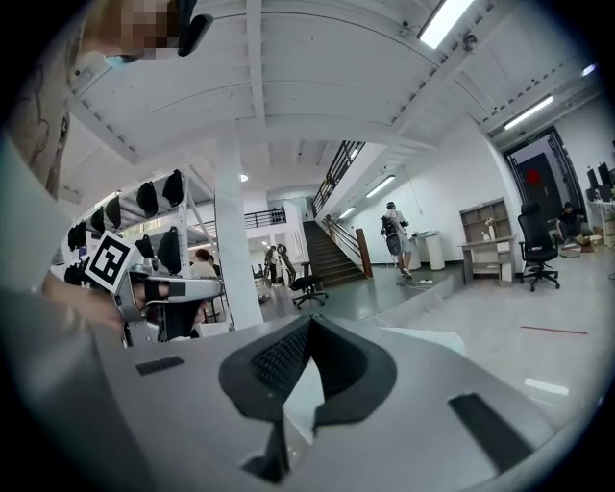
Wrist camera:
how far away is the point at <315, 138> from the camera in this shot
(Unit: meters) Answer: about 1.75 m
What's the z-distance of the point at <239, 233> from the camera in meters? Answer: about 1.27 m
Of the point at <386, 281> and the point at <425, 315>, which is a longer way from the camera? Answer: the point at <386, 281>
